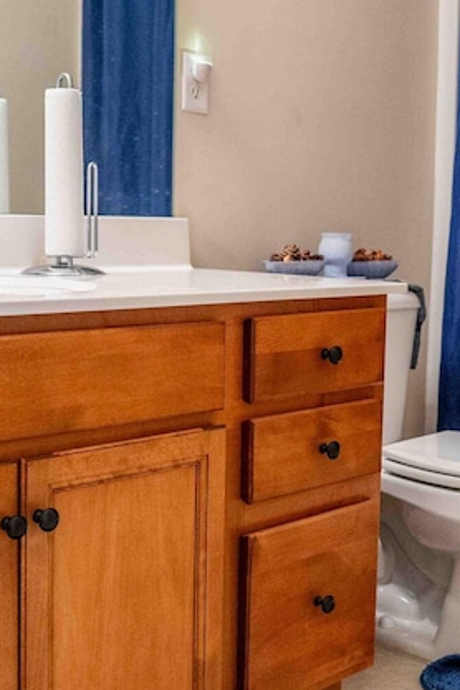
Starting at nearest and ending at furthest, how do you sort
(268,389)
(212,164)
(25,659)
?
(25,659) < (268,389) < (212,164)

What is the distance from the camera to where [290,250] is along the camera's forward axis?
226 centimetres

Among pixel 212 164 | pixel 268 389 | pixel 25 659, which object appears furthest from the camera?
pixel 212 164

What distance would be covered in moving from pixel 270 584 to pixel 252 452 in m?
0.22

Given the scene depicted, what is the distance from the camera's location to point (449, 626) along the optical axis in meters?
2.16

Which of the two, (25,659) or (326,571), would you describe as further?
(326,571)

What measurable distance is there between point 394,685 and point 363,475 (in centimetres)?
47

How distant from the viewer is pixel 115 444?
4.74 feet

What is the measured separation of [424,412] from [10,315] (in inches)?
68.2

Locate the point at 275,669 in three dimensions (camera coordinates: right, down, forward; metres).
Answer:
(0.07, 0.52, 1.72)

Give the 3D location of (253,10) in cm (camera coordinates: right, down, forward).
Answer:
(5, -71, 226)

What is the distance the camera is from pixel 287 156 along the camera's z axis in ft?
7.77

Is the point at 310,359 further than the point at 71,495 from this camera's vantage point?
Yes

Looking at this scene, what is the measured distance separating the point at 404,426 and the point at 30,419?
1.48 metres

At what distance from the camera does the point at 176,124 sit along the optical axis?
215 centimetres

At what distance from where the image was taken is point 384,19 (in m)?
2.58

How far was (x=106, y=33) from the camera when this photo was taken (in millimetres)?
1972

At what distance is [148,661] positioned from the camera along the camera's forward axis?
4.98ft

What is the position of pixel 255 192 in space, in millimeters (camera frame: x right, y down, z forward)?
(55, -329, 2312)

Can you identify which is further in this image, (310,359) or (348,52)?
(348,52)

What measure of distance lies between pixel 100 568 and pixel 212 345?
36 cm

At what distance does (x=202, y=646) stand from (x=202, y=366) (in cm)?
42

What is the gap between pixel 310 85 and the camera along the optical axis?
94.4 inches
